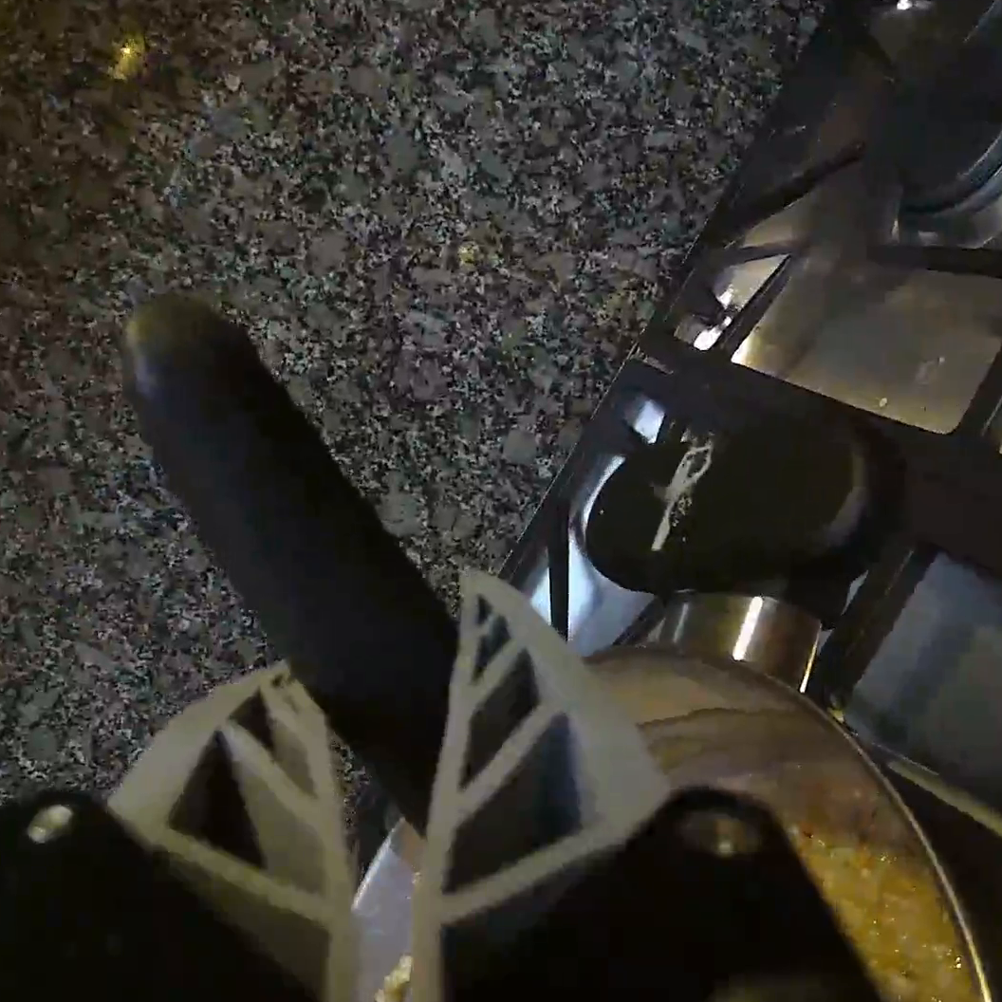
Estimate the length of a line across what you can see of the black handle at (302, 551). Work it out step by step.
True size ≈ 1.9 cm
Opposite edges: (241, 595), (368, 504)
Size in the image = √((368 − 241)² + (595 − 504)²) = 156 px
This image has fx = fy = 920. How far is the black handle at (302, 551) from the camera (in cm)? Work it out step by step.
Distance = focal length × true size / size in the image = 920 × 1.9 / 156 = 11.2 cm
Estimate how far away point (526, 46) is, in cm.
52.5
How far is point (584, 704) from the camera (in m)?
0.096
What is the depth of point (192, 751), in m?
0.091
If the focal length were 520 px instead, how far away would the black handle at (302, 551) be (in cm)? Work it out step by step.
Distance = focal length × true size / size in the image = 520 × 1.9 / 156 = 6.3 cm
